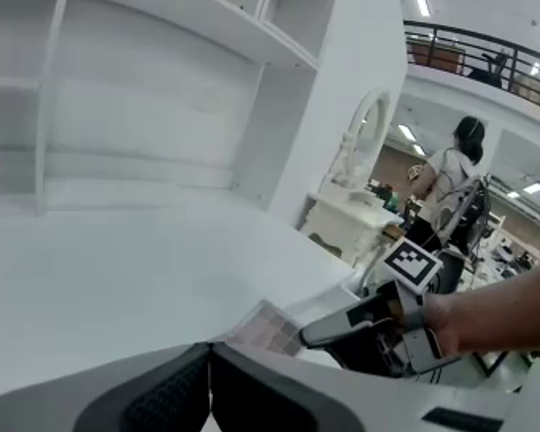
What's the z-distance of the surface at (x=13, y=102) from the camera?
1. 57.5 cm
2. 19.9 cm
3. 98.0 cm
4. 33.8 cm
4
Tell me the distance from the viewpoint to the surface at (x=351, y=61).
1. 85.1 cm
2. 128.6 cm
2
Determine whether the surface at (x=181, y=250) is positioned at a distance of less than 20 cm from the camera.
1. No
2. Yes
1
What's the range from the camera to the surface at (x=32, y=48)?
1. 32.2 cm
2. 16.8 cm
1
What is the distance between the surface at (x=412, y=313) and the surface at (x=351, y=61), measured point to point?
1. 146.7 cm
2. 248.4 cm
1
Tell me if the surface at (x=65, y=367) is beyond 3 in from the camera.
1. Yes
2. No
1
